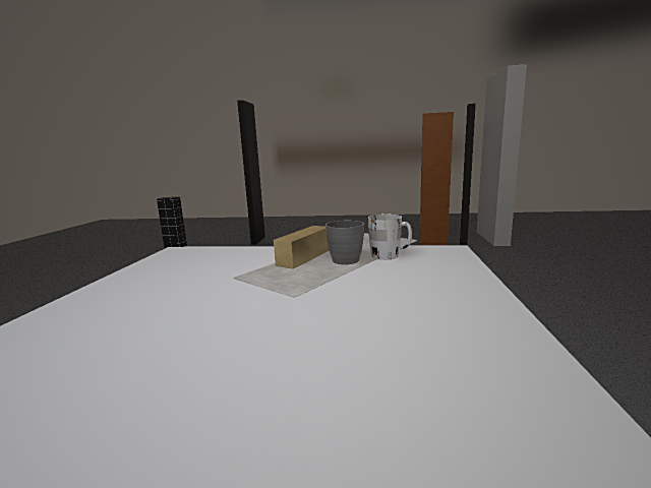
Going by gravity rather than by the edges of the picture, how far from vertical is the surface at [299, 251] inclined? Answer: 0 deg
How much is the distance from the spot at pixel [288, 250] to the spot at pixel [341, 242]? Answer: 13.1 centimeters
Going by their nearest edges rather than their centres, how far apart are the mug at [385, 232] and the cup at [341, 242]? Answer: 1.7 centimeters
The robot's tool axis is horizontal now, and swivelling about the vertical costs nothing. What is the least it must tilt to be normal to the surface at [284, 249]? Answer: 0 deg
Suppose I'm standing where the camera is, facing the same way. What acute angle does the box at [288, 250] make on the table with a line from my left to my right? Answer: 60 deg
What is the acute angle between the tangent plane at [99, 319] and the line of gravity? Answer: 90 deg
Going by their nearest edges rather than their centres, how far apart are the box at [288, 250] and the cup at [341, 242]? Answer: 3.9 centimeters
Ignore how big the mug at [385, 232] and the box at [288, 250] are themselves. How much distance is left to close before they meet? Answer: 12.3 centimeters
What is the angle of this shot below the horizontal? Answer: 14 deg
